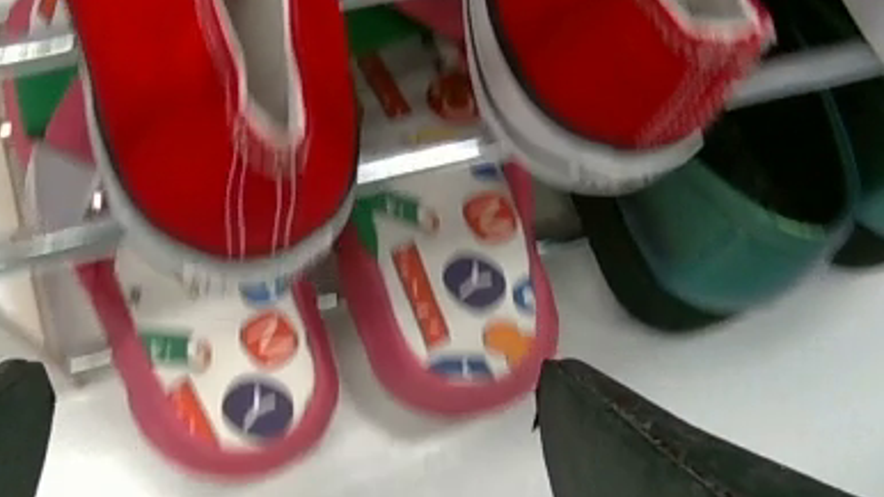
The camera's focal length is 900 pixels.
Prompt: For a grab at the centre of this view, which way would the grab be too far relative to the red sneaker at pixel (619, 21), right or left?
Response: left

Prompt: When packing items in order from the camera's right side to its left side, would the gripper be packed before the red sneaker?
Response: no

